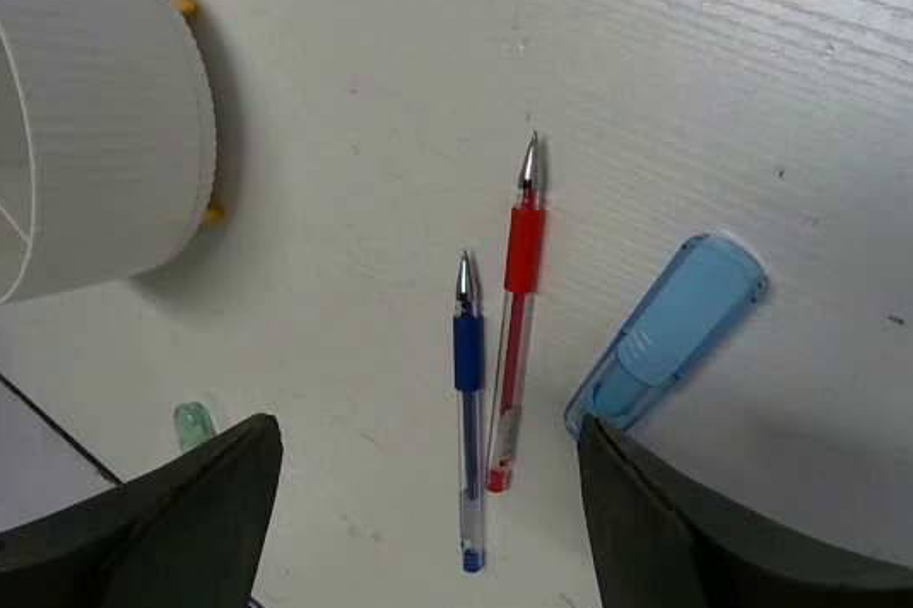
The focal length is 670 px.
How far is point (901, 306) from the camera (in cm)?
18.2
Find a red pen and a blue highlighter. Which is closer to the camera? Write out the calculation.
Red pen: at (527, 217), depth: about 22.8 cm
Blue highlighter: at (713, 282), depth: about 19.6 cm
Depths: 19.6 < 22.8
Closer: blue highlighter
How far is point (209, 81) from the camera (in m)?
0.30
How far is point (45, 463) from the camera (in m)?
0.50
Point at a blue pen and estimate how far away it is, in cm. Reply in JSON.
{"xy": [465, 316], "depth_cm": 25.4}
